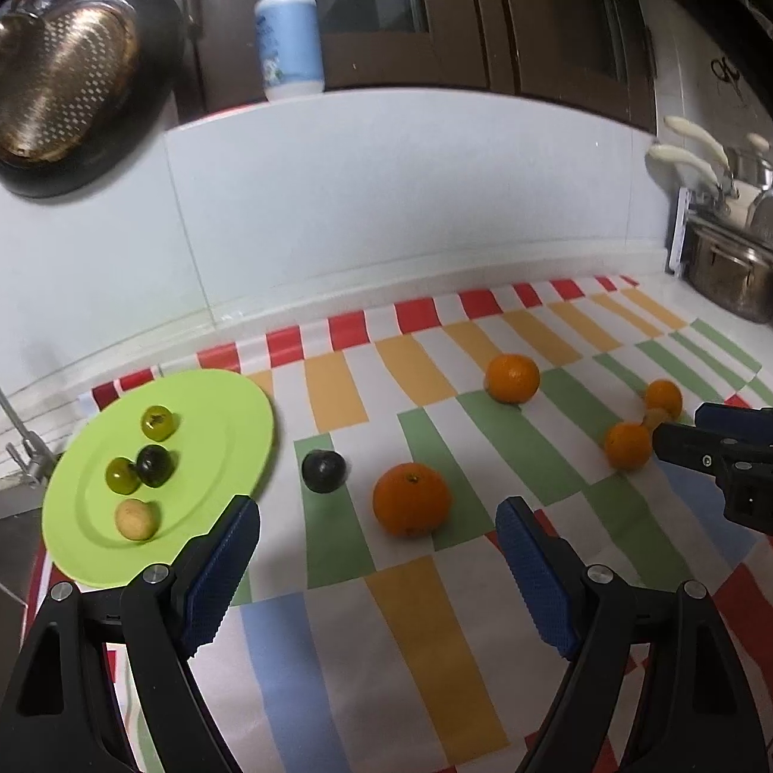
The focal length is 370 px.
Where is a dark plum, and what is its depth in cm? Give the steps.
Pixel: (323, 471)
Edges: (300, 471), (349, 471)
Size in pixels = 349 - 300 = 49 px
True size: about 3.0 cm
Distance = focal length * true size / size in pixels = 370 * 3.0 / 49 = 22.7 cm
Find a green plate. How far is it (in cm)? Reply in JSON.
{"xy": [227, 429], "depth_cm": 26.7}
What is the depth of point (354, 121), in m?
0.265
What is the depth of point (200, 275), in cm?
30.9
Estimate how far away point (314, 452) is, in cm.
22.1
